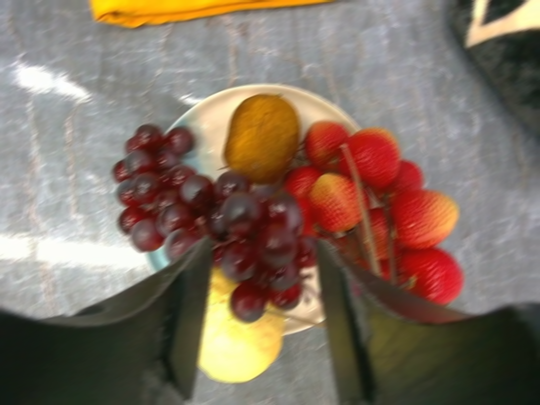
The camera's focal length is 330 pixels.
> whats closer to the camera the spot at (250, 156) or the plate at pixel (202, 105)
The spot at (250, 156).
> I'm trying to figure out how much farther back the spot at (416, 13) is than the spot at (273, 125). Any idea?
0.079 metres.
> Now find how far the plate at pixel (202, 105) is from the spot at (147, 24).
0.077 metres.
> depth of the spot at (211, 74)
0.268 metres.
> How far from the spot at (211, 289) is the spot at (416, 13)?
0.302 metres.
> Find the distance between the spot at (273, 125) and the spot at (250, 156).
0.027 metres.
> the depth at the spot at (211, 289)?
0.214 metres.
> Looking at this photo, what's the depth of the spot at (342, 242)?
0.214 metres.
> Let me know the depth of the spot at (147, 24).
0.255 metres.
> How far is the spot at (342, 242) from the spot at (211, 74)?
0.169 metres.
